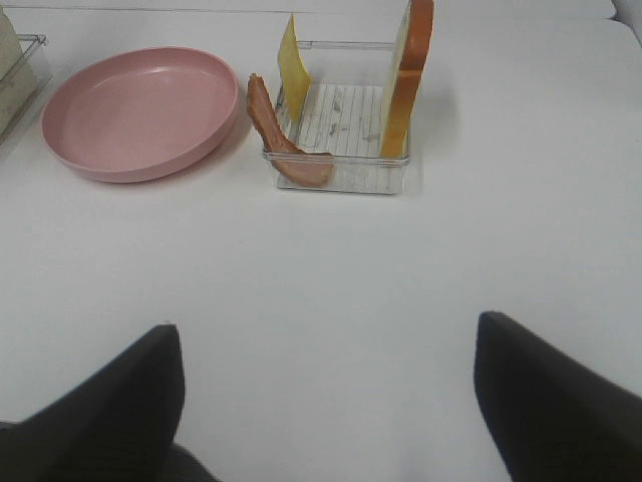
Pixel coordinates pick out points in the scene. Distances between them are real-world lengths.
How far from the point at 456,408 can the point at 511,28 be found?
1.669ft

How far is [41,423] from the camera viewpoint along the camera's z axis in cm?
7.8

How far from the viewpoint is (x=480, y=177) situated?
1.587 ft

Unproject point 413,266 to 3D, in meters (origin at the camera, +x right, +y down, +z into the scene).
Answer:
(0.078, 0.036, 0.420)

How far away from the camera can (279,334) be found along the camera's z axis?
38.4 centimetres

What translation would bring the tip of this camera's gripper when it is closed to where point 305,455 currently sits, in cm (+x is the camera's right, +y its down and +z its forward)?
(-1.0, 11.9, 20.8)

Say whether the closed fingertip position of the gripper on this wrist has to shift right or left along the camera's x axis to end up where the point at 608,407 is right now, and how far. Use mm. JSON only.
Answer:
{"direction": "right", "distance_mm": 44}

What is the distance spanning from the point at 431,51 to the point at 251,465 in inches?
20.00

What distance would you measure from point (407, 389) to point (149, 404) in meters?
0.283

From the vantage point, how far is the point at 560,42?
625mm

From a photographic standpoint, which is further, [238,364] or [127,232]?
[127,232]

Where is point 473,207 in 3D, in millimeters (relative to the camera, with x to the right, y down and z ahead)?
(140, -14, 459)

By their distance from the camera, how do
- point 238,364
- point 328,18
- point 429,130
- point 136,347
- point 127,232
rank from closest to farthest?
point 136,347
point 238,364
point 127,232
point 429,130
point 328,18

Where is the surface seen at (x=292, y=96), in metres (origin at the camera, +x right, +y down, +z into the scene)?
(-0.030, -0.134, 0.532)

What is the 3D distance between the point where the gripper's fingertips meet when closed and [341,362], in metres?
0.258

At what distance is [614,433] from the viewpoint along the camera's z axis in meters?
0.070

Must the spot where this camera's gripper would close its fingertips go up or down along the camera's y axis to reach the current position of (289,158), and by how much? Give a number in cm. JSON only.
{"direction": "up", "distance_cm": 8.9}

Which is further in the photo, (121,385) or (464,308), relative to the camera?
(464,308)

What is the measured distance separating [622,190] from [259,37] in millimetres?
458

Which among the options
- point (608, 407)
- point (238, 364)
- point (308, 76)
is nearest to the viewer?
point (608, 407)

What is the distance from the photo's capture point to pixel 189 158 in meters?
0.488

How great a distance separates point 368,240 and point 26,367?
0.929 feet

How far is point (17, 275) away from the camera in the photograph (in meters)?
0.431

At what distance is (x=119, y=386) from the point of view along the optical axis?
0.088m

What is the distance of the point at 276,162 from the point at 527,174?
0.240 meters

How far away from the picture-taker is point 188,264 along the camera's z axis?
431 millimetres
